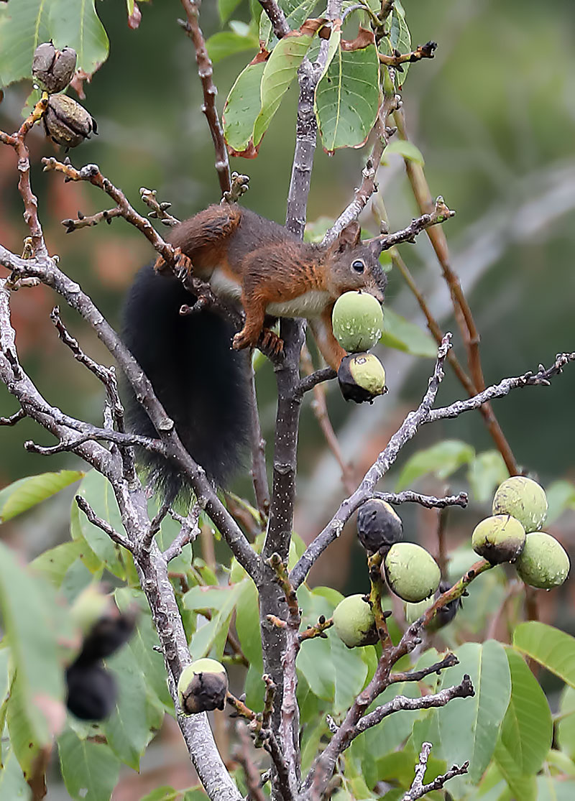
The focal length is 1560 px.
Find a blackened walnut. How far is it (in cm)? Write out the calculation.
Location: (67, 121)
Opposite edges: (48, 100), (85, 139)
Apparent size = √((85 - 48)² + (139 - 100)²) = 54 px
Actual size ≈ 3.9 cm
Depth = focal length · actual size / apparent size = 1560 · 3.9 / 54 = 112.7 cm
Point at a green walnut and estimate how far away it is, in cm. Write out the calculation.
Location: (357, 321)
Opposite edges: (357, 292), (357, 353)
Apparent size = 353 - 292 = 61 px
Actual size ≈ 4.2 cm
Depth = focal length · actual size / apparent size = 1560 · 4.2 / 61 = 107.4 cm
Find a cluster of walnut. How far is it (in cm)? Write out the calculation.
Location: (425, 570)
Opposite edges: (333, 612), (544, 521)
Apparent size = √((544 - 333)² + (612 - 521)²) = 230 px
Actual size ≈ 14.4 cm
Depth = focal length · actual size / apparent size = 1560 · 14.4 / 230 = 97.7 cm
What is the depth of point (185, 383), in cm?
155.3
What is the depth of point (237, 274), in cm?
167.4
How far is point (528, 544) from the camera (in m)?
0.981
